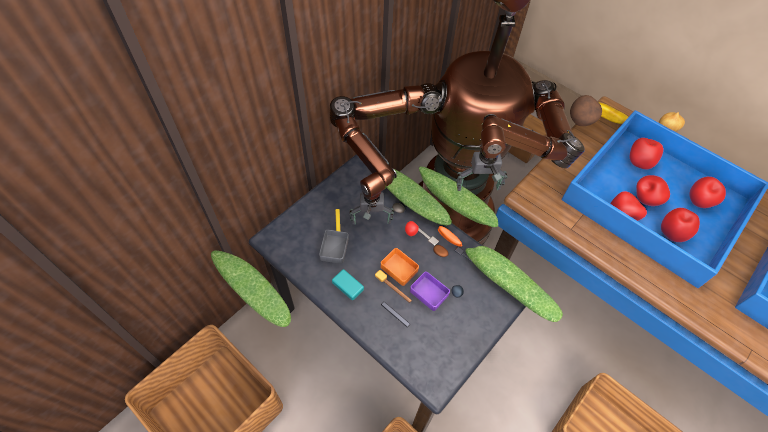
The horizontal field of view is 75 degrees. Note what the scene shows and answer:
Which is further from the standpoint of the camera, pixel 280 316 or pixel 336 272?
pixel 336 272

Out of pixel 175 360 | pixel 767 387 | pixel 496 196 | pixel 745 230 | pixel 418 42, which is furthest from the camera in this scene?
pixel 496 196

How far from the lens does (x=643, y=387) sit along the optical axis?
2.588 meters

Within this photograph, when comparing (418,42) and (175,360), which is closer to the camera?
(175,360)

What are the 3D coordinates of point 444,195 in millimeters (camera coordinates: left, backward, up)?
(-267, -2215, 90)

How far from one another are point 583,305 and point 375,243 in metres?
1.405

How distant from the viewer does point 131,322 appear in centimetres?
208.5

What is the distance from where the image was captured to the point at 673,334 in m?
1.946

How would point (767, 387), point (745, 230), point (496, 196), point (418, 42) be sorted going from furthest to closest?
point (496, 196) → point (418, 42) → point (745, 230) → point (767, 387)

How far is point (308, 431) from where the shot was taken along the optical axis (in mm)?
2418

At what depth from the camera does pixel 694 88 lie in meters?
2.836

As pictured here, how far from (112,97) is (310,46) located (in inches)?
30.28

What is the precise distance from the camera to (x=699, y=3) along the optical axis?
2.556 metres

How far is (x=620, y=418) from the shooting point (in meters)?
2.488

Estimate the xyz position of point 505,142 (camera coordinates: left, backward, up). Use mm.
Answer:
(-425, -1755, 257)

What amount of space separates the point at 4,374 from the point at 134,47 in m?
1.235

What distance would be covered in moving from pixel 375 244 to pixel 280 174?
551mm

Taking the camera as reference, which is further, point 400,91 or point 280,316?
point 400,91

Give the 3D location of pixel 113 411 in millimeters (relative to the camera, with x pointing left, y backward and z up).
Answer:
(1284, -2381, -928)

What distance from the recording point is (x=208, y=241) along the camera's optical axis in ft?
7.090

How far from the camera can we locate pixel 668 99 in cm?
298.0

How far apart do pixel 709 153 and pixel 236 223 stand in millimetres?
2100

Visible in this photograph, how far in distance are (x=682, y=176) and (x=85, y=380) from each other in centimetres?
272.2
